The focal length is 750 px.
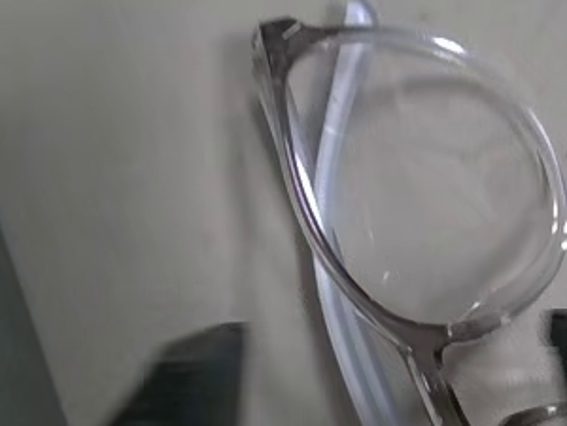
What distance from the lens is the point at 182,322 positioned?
0.133 meters

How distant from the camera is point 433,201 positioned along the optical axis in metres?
0.125

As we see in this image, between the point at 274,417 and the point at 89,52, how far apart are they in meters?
0.075

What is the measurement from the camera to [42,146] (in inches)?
5.56

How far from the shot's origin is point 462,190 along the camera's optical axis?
12.4 centimetres

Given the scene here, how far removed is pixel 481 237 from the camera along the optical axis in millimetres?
123

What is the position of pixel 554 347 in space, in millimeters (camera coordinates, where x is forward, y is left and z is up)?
(106, -40, -20)

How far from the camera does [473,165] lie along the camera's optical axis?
12.4cm

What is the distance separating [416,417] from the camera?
12.1cm

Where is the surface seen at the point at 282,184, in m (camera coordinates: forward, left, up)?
(0.131, 0.000, 0.005)

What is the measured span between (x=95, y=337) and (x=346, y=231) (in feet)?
0.163

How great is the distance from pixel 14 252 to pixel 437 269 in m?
0.077

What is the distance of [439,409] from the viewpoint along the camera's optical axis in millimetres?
117

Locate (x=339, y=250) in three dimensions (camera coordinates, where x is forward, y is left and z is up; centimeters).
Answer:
(12.7, -1.0, -0.7)

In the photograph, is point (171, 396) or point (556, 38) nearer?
point (171, 396)

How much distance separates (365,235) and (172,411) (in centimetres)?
5.8

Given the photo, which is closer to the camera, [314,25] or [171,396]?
[171,396]

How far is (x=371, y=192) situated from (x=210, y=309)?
0.035 metres

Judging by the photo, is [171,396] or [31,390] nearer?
[171,396]

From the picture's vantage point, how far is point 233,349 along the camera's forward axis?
0.358ft

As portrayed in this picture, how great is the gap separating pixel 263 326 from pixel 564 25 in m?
0.072
